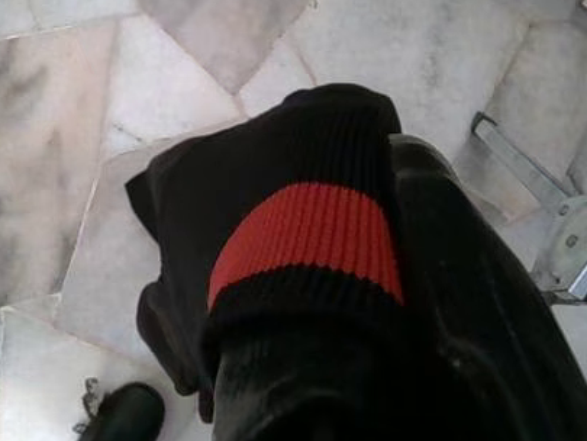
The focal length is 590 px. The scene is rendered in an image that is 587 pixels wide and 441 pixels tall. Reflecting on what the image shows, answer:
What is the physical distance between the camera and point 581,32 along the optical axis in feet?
2.604

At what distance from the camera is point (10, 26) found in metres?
0.661

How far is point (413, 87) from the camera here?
2.413ft

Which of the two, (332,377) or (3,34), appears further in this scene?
(3,34)

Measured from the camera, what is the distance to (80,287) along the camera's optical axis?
637 mm

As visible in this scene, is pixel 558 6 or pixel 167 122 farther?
pixel 558 6

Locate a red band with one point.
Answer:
[297, 241]

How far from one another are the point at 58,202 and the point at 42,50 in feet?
0.603

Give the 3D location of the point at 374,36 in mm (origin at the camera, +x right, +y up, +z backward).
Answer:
(103, 232, -735)

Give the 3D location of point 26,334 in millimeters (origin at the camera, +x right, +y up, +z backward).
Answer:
(-286, -122, -622)

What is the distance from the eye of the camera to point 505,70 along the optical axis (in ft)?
2.504

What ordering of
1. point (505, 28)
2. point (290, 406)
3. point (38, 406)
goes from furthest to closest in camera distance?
1. point (505, 28)
2. point (38, 406)
3. point (290, 406)

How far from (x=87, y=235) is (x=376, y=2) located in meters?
0.458

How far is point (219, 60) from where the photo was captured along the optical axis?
69.7 cm

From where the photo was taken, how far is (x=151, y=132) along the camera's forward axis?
2.204ft

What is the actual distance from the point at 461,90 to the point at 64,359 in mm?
568

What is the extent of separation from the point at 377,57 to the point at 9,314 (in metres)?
0.524

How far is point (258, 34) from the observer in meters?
0.710
